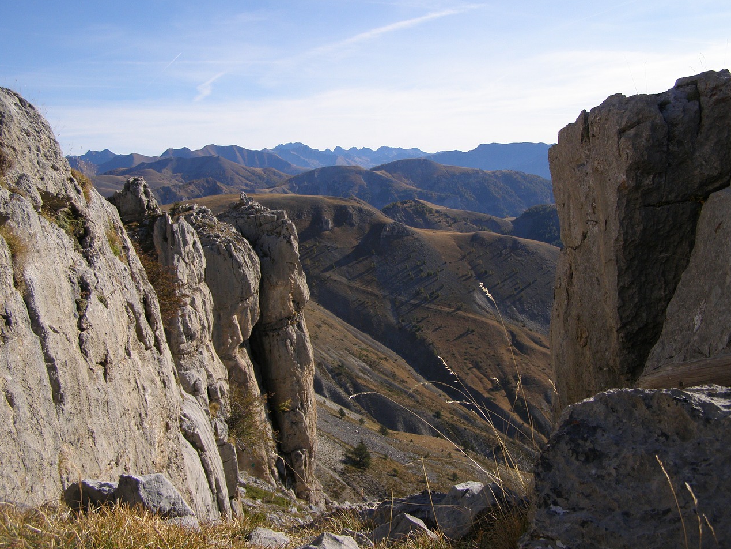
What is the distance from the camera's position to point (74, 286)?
6598 mm

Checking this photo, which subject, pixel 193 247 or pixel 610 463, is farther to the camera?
pixel 193 247

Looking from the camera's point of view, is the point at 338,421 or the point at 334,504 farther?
the point at 338,421

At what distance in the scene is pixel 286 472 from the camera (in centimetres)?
2092

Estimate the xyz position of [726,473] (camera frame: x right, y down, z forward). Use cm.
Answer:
(219, 121, 300)

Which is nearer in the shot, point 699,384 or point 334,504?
point 699,384

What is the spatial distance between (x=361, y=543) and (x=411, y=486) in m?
26.8

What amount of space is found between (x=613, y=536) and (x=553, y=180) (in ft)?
23.3

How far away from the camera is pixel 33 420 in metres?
5.03

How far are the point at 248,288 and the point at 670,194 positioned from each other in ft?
49.2

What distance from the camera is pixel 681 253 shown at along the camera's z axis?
6.14 m

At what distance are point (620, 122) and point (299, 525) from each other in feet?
28.4

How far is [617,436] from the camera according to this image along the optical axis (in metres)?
3.42

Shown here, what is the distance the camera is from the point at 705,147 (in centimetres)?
598

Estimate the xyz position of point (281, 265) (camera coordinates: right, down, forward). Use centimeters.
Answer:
(-358, -38, 2114)

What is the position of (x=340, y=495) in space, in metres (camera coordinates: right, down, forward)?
(-1.27, 11.07, 24.76)

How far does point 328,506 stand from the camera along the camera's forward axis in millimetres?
21153

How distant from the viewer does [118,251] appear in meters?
8.62

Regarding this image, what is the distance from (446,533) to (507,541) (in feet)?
3.36

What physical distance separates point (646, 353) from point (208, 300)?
12759mm

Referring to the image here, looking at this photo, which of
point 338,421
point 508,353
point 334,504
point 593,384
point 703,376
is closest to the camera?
point 703,376

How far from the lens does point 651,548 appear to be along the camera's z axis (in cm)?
296

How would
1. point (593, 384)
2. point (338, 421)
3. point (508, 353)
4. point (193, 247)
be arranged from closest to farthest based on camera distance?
point (593, 384), point (193, 247), point (338, 421), point (508, 353)
